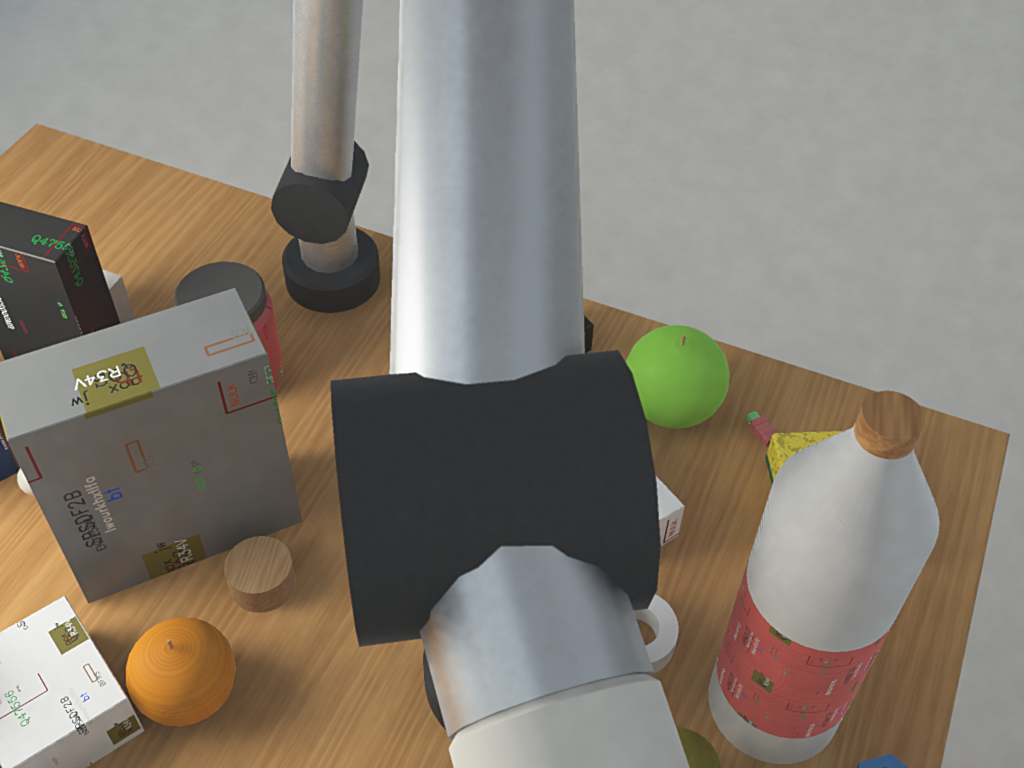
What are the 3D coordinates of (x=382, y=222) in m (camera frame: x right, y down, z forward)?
(-0.247, -0.308, 2.283)

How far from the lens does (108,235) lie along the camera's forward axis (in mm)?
1095

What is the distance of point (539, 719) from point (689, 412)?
0.60m

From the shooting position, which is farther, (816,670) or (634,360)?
(634,360)

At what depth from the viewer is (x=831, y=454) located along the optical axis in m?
0.60

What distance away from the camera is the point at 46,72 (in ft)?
8.43

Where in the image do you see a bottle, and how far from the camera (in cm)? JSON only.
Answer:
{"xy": [824, 583], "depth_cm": 61.9}

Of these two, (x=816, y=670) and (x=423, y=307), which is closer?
(x=423, y=307)

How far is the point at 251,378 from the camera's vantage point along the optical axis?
0.76 m

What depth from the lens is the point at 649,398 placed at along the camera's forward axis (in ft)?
3.02

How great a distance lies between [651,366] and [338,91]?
31.1 cm

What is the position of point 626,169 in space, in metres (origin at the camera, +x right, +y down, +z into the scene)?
(0.229, -0.429, 2.397)

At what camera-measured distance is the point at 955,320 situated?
2.15 metres

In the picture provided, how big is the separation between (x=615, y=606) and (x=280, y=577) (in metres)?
0.52

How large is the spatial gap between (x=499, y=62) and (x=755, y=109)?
2.24m

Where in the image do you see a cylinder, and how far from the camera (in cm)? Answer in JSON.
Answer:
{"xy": [260, 574], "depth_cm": 83.8}

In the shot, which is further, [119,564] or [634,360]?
[634,360]

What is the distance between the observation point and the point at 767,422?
37.63 inches

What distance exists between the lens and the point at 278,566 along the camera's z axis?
84.3 centimetres
